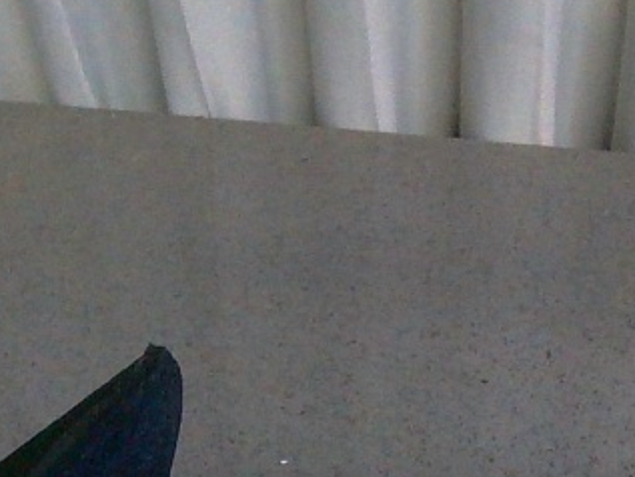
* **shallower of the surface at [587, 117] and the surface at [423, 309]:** the surface at [423, 309]
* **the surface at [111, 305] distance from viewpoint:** 52.1 centimetres
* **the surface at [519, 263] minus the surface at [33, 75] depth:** -27.8 centimetres
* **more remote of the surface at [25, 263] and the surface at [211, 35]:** the surface at [211, 35]
